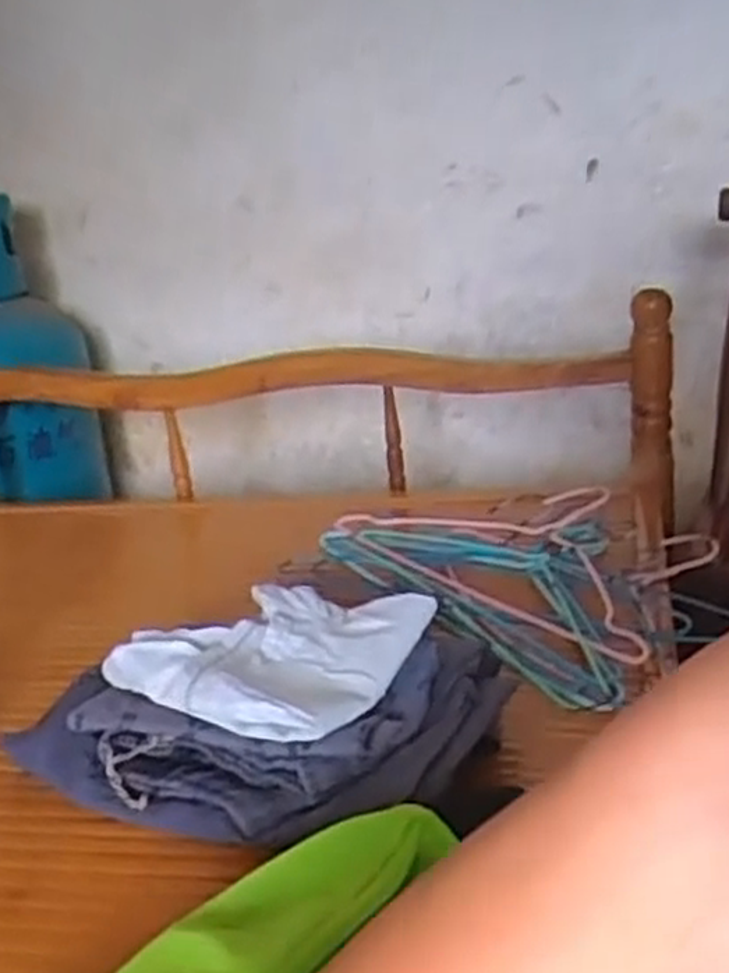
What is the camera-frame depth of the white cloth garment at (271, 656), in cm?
72.5
